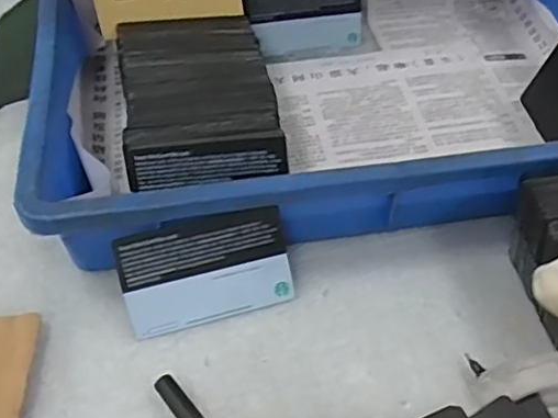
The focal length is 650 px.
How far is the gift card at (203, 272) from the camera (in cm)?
33.3
